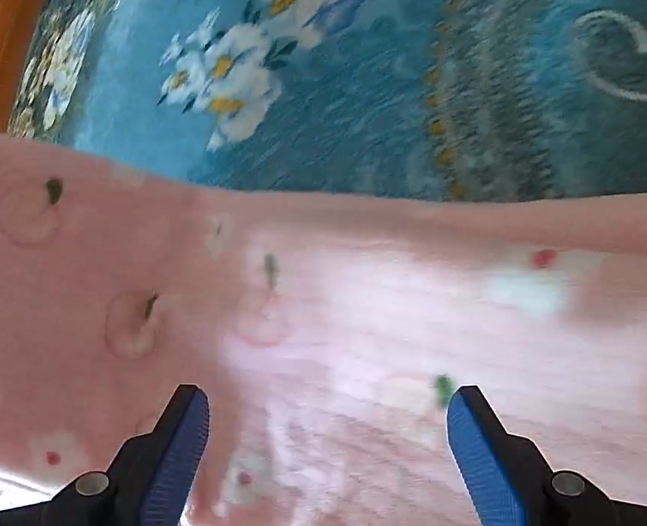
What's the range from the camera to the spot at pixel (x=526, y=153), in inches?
7.1in or so.
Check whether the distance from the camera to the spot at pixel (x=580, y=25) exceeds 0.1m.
Yes.
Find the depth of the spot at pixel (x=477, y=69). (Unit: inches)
About 7.8in.
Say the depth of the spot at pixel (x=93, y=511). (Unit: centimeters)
That's 6.5cm.
